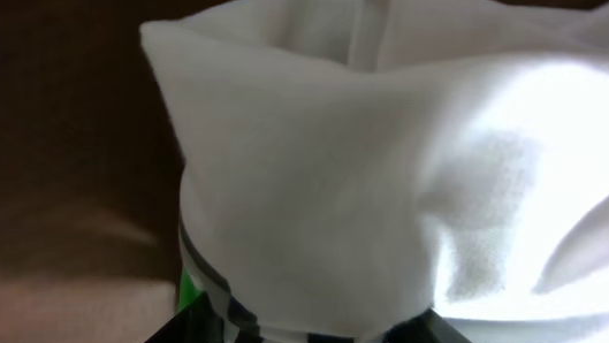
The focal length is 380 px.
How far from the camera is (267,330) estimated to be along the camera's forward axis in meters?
0.09

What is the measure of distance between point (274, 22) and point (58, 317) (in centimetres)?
9.0

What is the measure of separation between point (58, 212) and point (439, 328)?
0.09 meters

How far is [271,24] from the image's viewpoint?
3.07 inches

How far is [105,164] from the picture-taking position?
8.3 cm

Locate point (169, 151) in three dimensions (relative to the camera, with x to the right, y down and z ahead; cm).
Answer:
(-3.1, -0.5, 8.6)

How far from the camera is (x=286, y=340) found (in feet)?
0.29

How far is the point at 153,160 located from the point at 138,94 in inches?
0.59

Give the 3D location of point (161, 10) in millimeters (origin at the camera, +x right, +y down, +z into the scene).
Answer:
(-28, -32, 75)

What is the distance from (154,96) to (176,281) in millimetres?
49

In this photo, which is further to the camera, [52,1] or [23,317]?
[23,317]

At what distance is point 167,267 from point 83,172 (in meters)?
0.03

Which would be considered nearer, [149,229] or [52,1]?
[52,1]

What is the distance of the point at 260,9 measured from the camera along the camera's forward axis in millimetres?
77

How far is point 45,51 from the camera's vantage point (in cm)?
7.2

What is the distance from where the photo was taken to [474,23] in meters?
0.09

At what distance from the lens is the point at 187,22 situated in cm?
7.5

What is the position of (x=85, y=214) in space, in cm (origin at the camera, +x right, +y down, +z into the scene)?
(-5.0, 1.0, 8.6)

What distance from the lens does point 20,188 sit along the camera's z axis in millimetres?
80
